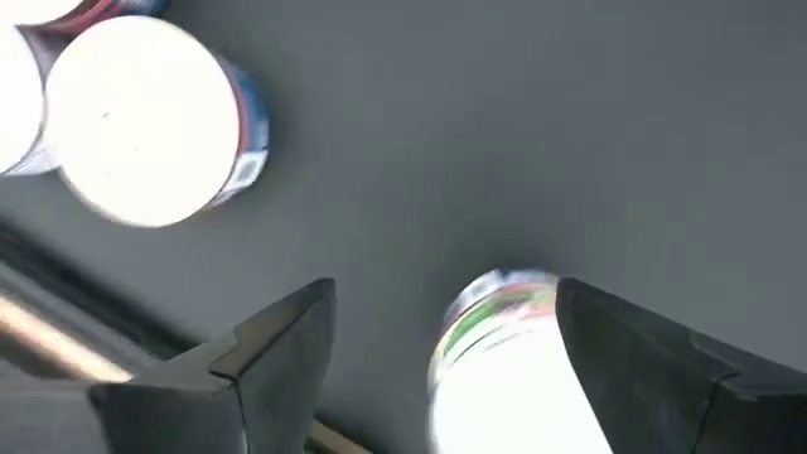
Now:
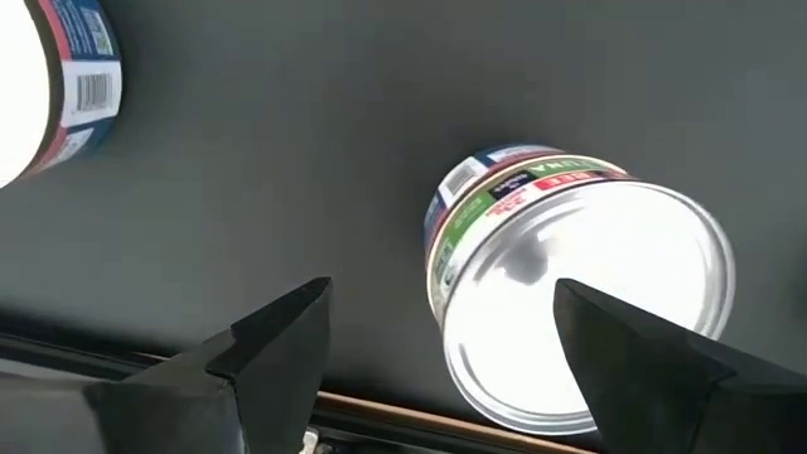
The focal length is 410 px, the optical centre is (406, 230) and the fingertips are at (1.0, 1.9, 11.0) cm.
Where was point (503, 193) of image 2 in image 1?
[508, 304]
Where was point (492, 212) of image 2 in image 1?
[496, 316]
